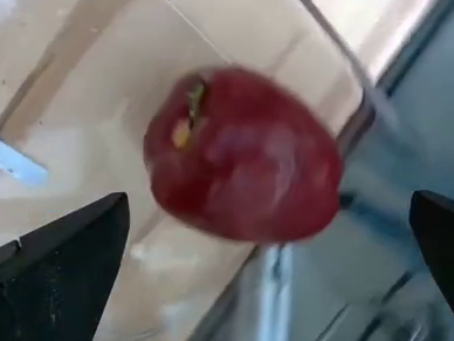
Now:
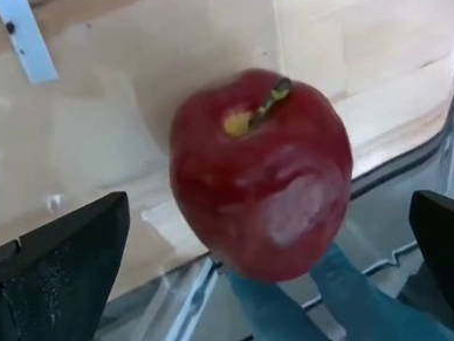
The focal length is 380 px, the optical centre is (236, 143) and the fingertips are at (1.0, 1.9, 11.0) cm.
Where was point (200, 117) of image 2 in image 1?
[158, 143]
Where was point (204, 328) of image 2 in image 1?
[300, 294]
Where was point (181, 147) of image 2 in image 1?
[152, 172]
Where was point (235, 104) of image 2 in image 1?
[175, 119]
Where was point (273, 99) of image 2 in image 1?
[193, 99]
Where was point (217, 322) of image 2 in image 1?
[310, 283]
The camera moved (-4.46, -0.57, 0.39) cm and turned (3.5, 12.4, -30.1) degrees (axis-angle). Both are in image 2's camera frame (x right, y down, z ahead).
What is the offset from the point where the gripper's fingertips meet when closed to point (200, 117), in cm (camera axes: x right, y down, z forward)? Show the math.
Match in image 1: (158, 143)
Lens distortion: small
Corrected for the turn = (158, 143) rotated by (-3.5, -12.4, 30.1) degrees = (76, 102)
Shift in x = 76 - 200 = -124 px
Pixels from centre = 76 - 236 = -160 px
Depth = (focal length * move right - pixels from centre * move ahead) / shift = (380 * (-4.46) - (-160) * 0.39) / (-124) = (-1694.8 - (-62.4)) / (-124) = -1632.4 / (-124) = 13.2 cm
Right of the camera = (x - centre x) * depth / focal length = (200 - 236) * 13.2 / 380 = -1.3 cm
Down from the camera = (y - centre y) * depth / focal length = (117 - 143) * 13.2 / 380 = -0.9 cm
Offset = (right, down, depth) - fingertips = (-1.3, -0.9, 13.2) - (1.0, 1.9, 11.0) = (-2.3, -2.8, 2.2) cm
Between the fingers? no
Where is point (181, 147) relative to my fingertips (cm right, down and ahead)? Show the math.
Match in image 1: (152, 172)
Lens distortion: small
Corrected for the turn = (152, 172) rotated by (-3.5, -12.4, 30.1) degrees = (53, 125)
Shift in x = 53 - 181 = -128 px
Pixels from centre = 53 - 236 = -183 px
Depth = (focal length * move right - pixels from centre * move ahead) / shift = (380 * (-4.46) - (-183) * 0.39) / (-128) = (-1694.8 - (-71.37)) / (-128) = -1623.43 / (-128) = 12.7 cm
Right of the camera = (x - centre x) * depth / focal length = (181 - 236) * 12.7 / 380 = -1.8 cm
Down from the camera = (y - centre y) * depth / focal length = (147 - 143) * 12.7 / 380 = 0.1 cm
Offset = (right, down, depth) - fingertips = (-1.8, 0.1, 12.7) - (1.0, 1.9, 11.0) = (-2.8, -1.8, 1.7) cm
Between the fingers? no
